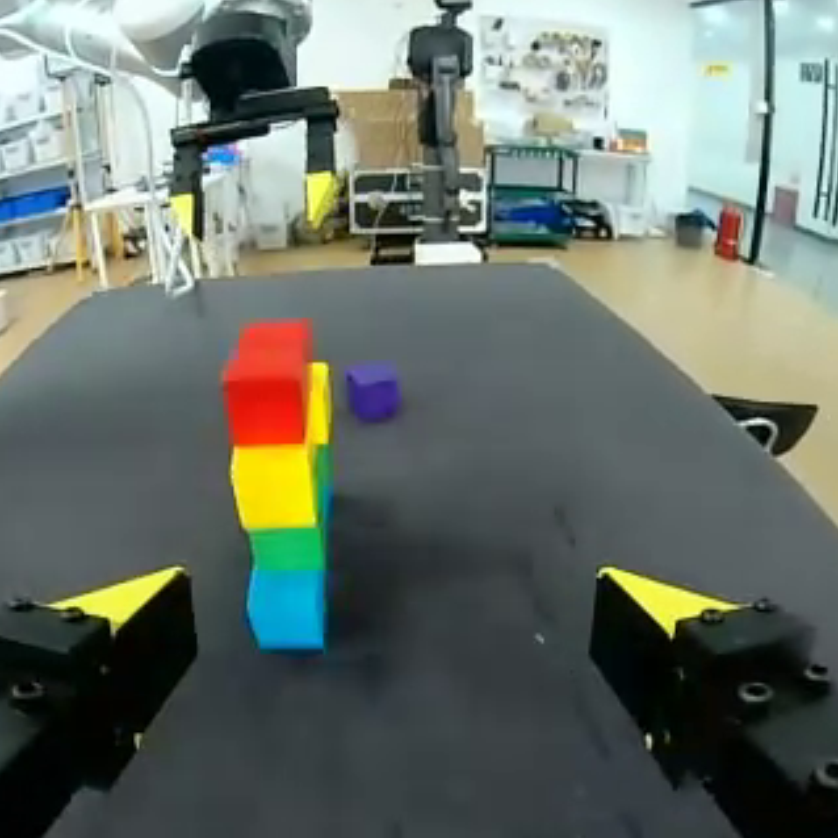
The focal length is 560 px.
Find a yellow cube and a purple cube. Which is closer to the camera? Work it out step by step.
Yellow cube: pixel (277, 495), depth ≈ 21.1 cm
Purple cube: pixel (371, 382), depth ≈ 39.7 cm
Compare the depths: 21.1 < 39.7
Closer: yellow cube
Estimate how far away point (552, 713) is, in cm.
19.3
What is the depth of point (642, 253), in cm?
397.6
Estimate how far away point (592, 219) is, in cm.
431.3
